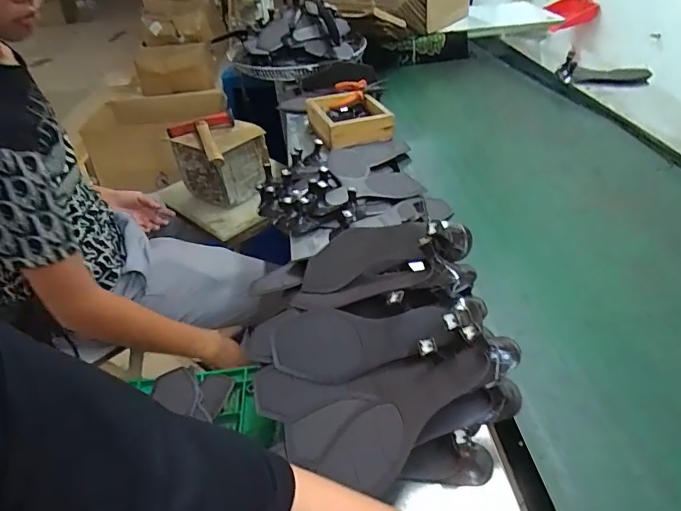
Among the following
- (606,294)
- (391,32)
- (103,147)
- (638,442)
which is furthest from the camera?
(103,147)

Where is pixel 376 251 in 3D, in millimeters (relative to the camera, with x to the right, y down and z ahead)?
(43, -5, 559)

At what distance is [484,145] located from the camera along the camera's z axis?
39.48 inches

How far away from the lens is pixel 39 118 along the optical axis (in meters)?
0.770

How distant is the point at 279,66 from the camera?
54.37 inches

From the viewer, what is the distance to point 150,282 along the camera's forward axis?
880 mm

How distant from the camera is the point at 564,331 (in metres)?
0.594

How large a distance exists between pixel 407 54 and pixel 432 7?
0.535 feet

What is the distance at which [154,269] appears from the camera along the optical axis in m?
0.906

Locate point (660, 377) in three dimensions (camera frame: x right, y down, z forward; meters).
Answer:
(0.365, 0.139, 0.518)

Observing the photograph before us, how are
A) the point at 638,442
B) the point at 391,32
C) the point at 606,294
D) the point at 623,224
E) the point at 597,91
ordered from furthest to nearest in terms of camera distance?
the point at 391,32 → the point at 597,91 → the point at 623,224 → the point at 606,294 → the point at 638,442

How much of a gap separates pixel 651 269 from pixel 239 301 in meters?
0.718

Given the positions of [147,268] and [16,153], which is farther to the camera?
[147,268]

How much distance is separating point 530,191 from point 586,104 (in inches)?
18.77

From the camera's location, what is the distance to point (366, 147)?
99.5cm

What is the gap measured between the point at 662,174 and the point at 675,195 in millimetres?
82

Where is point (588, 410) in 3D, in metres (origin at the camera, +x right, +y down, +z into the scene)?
(0.268, 0.167, 0.495)

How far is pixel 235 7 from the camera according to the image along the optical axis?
78.20 inches

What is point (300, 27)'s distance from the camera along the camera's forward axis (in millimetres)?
1324

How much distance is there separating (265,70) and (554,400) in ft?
3.976

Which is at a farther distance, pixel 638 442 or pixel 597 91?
pixel 597 91

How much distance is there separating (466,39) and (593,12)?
1136mm

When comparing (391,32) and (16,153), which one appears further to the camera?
(391,32)
